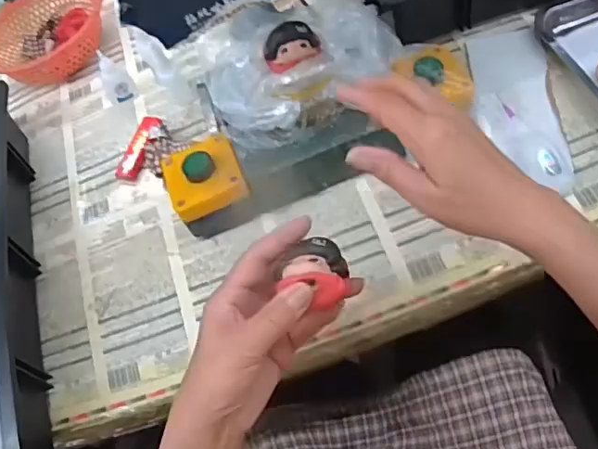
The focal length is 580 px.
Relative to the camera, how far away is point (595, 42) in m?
0.581

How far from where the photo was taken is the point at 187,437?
35.0cm

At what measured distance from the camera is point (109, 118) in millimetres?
662

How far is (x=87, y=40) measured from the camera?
2.203 ft

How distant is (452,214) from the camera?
342mm

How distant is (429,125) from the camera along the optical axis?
343mm

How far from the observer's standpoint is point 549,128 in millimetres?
528

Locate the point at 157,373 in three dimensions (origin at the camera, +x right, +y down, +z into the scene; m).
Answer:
(-0.125, 0.134, 0.491)

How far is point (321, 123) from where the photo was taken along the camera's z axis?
1.673 feet

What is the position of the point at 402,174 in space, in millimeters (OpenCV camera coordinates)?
(65, -31, 354)

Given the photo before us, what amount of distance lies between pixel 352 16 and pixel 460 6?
0.130 m

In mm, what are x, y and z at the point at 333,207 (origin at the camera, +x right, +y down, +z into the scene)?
(32, -16, 539)

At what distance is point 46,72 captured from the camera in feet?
2.233
